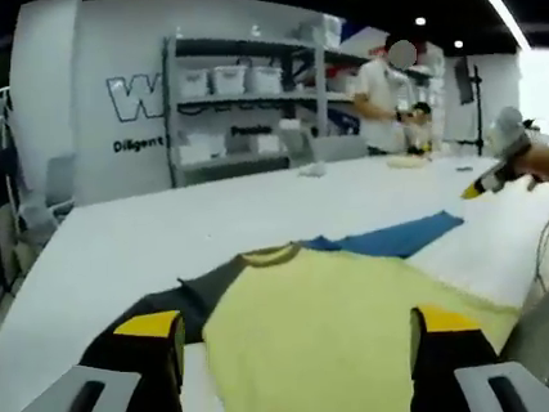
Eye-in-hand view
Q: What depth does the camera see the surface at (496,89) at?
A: 3.705 metres
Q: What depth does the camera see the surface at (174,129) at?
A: 2.037 metres
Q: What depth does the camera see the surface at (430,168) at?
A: 1.245 metres
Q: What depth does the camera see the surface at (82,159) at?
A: 2.173 metres
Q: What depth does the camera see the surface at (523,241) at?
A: 0.416 metres
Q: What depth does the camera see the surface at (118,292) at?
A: 0.407 metres
